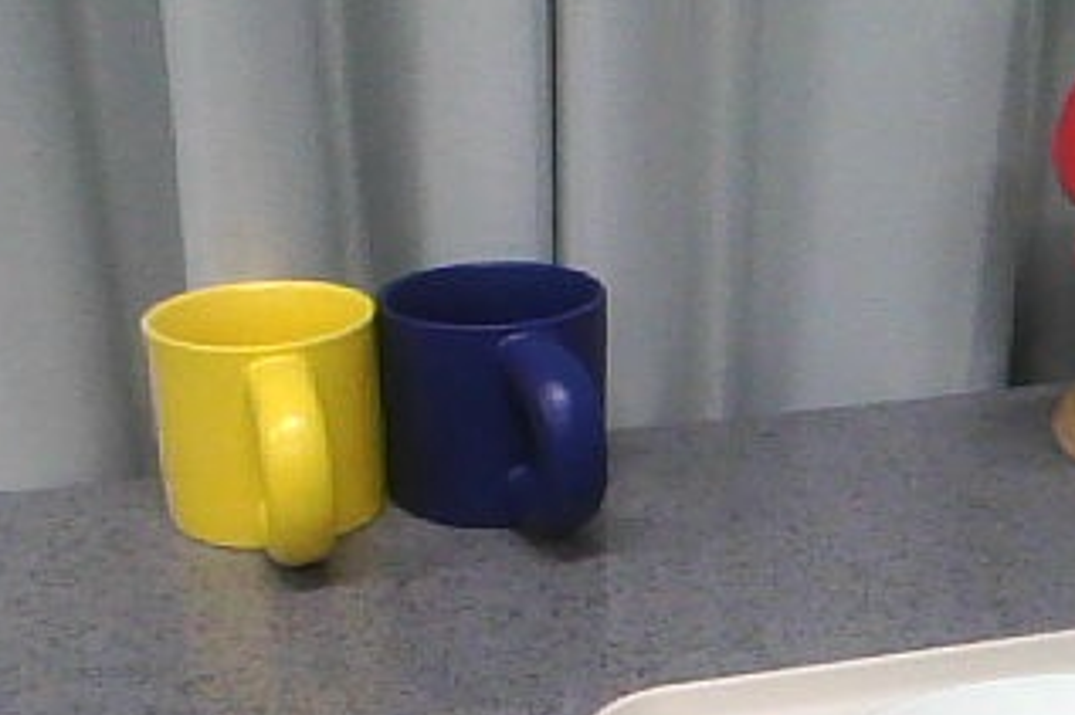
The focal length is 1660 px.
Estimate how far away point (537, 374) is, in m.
0.586
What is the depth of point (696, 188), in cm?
69.6
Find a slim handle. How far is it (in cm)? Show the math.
Position in the image: (286, 401)
Edge pixels: (282, 358), (305, 563)
Apparent size = √((305 − 282)² + (563 − 358)²) = 206 px
Real size ≈ 7.3 cm
Distance = focal length × real size ÷ apparent size = 1660 × 7.3 ÷ 206 = 58.8 cm
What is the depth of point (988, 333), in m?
0.734
